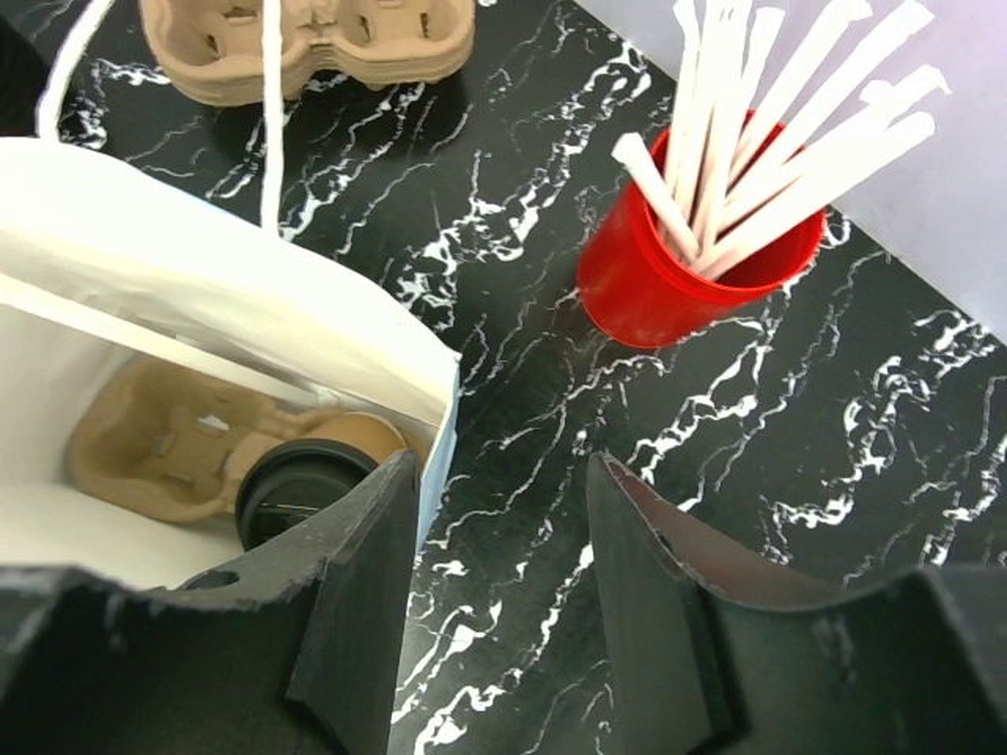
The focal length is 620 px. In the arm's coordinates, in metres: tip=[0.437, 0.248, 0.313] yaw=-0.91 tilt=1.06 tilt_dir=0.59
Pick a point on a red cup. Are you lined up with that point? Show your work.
Red cup: at (645, 299)
Where the gripper would land if lowered straight down: (456, 488)
Error right in the picture ≈ 0.111 m
Error up in the picture ≈ 0.112 m
Picture right, in the arm's axes = (cos(yaw), sin(yaw)) = (cos(-0.91), sin(-0.91)) = (0.614, -0.790)
Picture up, in the arm's axes = (-sin(yaw), cos(yaw)) = (0.790, 0.614)
Move = error right × picture right + error up × picture up = 0.111 × (0.614, -0.790) + 0.112 × (0.790, 0.614) = (0.157, -0.019) m
Target = tip + move = (0.437, 0.248) + (0.157, -0.019) = (0.594, 0.229) m
Length of the move = √(0.157² + (-0.019)²) = 0.158 m
Lined up (within 0.02 m)? 0.158 ≥ 0.02, so no
